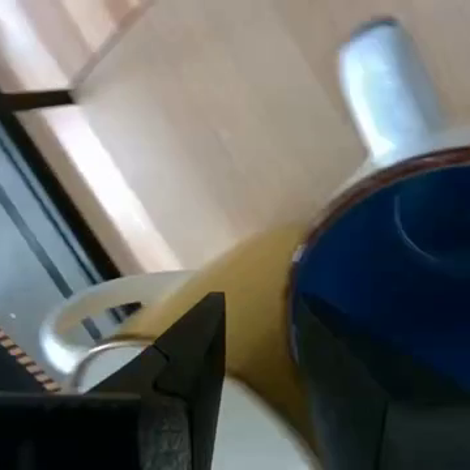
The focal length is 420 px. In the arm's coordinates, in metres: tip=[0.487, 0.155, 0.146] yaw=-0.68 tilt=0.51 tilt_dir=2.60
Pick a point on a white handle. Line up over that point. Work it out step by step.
White handle: at (65, 353)
Where the gripper would land: (359, 202)
Offset right in the picture: about -0.078 m
Offset up in the picture: about -0.040 m
Picture right, in the arm's axes = (cos(yaw), sin(yaw)) = (cos(-0.68), sin(-0.68)) = (0.778, -0.629)
Picture up, in the arm's axes = (-sin(yaw), cos(yaw)) = (0.629, 0.778)
Move = offset right * picture right + offset up * picture up = -0.078 * (0.778, -0.629) + (-0.040) * (0.629, 0.778) = (-0.086, 0.018) m
New position = tip + move = (0.487, 0.155) + (-0.086, 0.018) = (0.401, 0.173) m
Length of the move = sqrt((-0.086)^2 + 0.018^2) = 0.088 m
Lined up before moving (within 0.02 m)? 0.088 >= 0.02, so no
